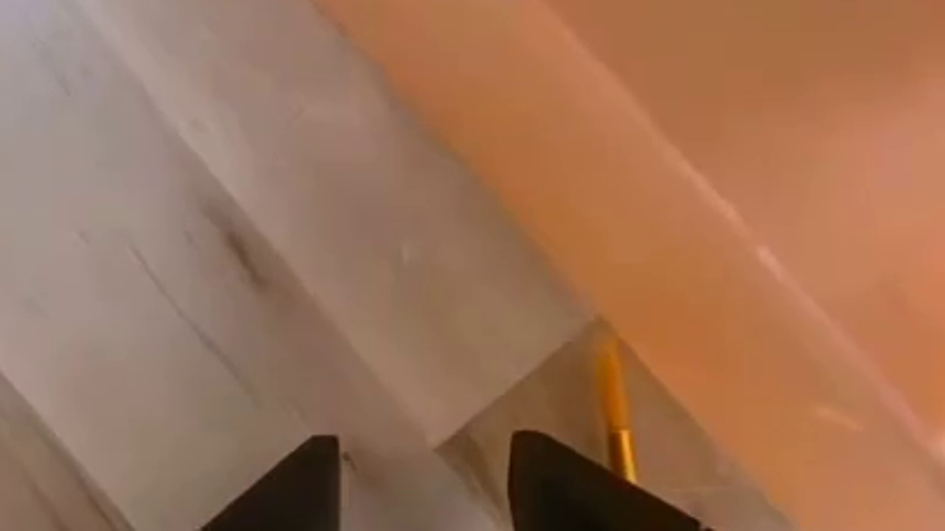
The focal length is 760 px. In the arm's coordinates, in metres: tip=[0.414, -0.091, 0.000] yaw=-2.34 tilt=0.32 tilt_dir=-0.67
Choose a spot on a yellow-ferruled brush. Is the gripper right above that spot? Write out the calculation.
Yellow-ferruled brush: at (609, 363)
Spot straight below the gripper: (436, 449)
Gap right in the image: about 0.026 m
Gap up in the image: about 0.013 m
Image right, in the arm's axes = (cos(yaw), sin(yaw)) = (cos(-2.34), sin(-2.34)) = (-0.696, -0.718)
Image up, in the arm's axes = (-sin(yaw), cos(yaw)) = (0.718, -0.696)
Move = gap right * image right + gap up * image up = 0.026 * (-0.696, -0.718) + 0.013 * (0.718, -0.696) = (-0.009, -0.028) m
Target = tip + move = (0.414, -0.091) + (-0.009, -0.028) = (0.405, -0.119) m
Length of the move = sqrt((-0.009)^2 + (-0.028)^2) = 0.029 m
Lined up (within 0.02 m)? 0.029 >= 0.02, so no
